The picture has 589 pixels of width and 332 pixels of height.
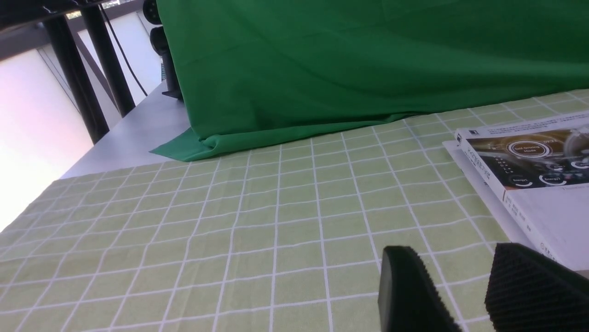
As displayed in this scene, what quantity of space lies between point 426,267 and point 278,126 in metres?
0.38

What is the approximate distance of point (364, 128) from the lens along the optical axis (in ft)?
2.05

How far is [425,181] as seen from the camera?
46.6 centimetres

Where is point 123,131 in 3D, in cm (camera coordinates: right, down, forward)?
(-35.5, -8.2, 85.6)

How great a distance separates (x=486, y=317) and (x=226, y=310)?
0.668 feet

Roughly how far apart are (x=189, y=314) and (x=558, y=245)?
300mm

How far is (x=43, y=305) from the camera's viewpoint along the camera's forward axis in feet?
1.35

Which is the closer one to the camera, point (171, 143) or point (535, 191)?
point (535, 191)

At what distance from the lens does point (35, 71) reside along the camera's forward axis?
1.66 metres

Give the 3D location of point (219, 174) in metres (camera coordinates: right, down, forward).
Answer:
(-0.110, 0.004, 0.592)

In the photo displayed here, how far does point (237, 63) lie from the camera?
621 millimetres

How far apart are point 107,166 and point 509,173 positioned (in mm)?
604

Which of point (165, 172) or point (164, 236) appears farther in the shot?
point (165, 172)

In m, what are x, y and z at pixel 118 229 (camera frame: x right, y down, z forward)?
(-0.218, 0.072, 0.512)

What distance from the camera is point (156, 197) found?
1.864 feet

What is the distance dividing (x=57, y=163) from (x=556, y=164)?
5.830ft

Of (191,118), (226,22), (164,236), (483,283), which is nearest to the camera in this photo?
(483,283)

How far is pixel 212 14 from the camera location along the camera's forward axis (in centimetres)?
59.1

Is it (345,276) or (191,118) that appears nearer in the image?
(345,276)

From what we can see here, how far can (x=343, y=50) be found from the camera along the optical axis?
0.60 m

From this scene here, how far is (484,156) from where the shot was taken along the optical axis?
0.45 m

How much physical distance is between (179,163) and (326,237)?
331 millimetres

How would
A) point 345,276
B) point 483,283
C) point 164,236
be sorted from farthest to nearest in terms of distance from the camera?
point 164,236
point 345,276
point 483,283
